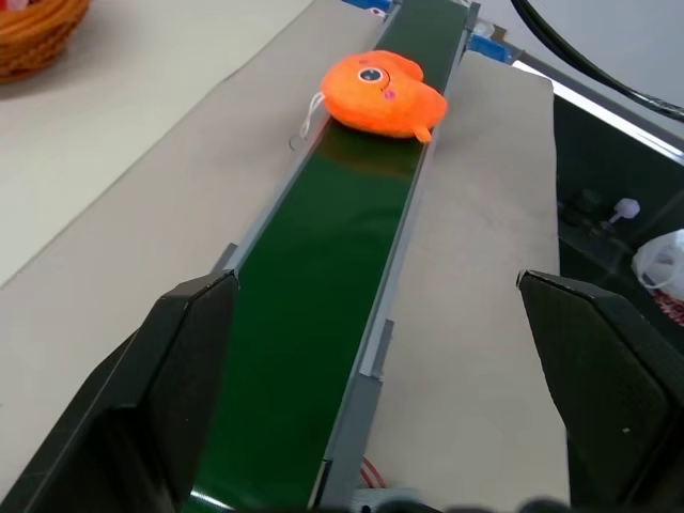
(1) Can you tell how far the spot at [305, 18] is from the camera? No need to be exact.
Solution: roughly 56 cm
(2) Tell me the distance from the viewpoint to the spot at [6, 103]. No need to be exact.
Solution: roughly 35 cm
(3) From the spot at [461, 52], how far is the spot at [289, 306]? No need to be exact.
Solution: roughly 37 cm
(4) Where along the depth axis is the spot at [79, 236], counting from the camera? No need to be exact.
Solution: roughly 29 cm
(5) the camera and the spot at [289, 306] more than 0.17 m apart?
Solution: yes
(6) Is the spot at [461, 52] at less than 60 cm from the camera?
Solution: yes
